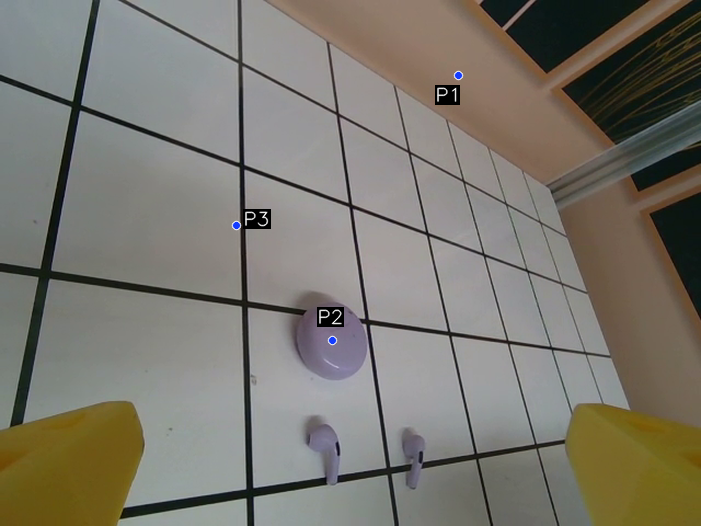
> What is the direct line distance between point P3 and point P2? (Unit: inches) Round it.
4 inches
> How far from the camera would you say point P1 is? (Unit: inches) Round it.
21 inches
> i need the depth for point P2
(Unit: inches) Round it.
10 inches
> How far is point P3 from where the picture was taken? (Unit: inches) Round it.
11 inches
